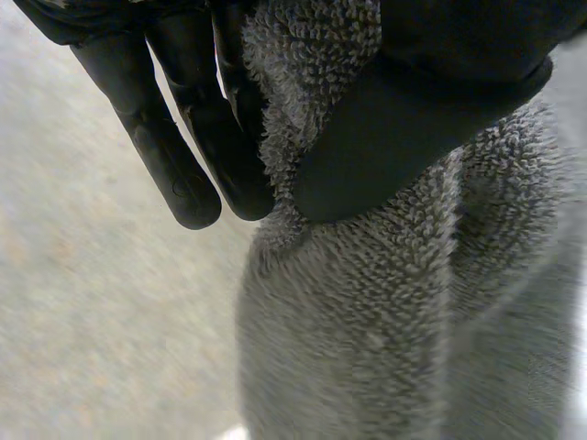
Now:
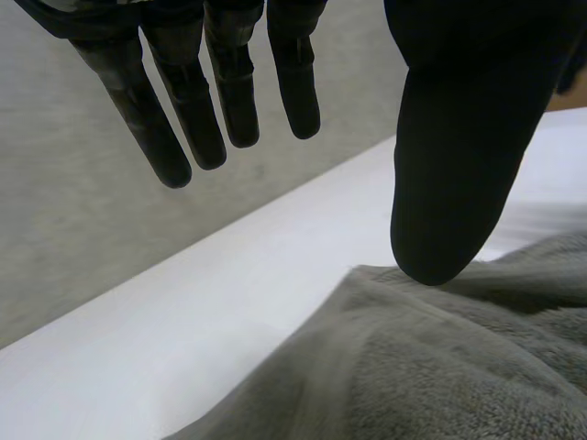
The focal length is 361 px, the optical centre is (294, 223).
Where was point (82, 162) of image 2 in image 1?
[205, 312]
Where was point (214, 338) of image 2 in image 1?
out of view
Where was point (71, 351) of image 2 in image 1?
out of view
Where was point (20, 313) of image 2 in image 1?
out of view
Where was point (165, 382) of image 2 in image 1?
out of view
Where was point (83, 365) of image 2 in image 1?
out of view
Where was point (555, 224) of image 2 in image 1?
out of view
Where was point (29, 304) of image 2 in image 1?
out of view
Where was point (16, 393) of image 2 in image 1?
out of view
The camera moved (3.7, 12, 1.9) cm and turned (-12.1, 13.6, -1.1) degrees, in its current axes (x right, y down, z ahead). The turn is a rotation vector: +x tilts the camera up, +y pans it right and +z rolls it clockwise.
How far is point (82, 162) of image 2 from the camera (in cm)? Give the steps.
In image 1: (205, 312)
Lens distortion: small
Corrected for the turn = (205, 312) rotated by (12.1, -13.6, 1.1) degrees = (109, 235)
Disparity in y = 235 − 162 = 73 px
Pixels from centre = 235 − 223 = 12 px
Depth = (focal length × move down − pixels from centre × move ahead) ÷ disparity = (361 × 12 − 12 × 1.9) ÷ 73 = (4332 − 22.8) ÷ 73 = 4309.2 ÷ 73 = 59.0 cm
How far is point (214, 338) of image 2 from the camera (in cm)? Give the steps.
In image 1: out of view, so can't triangulate
Depth ≈ 37.8 cm
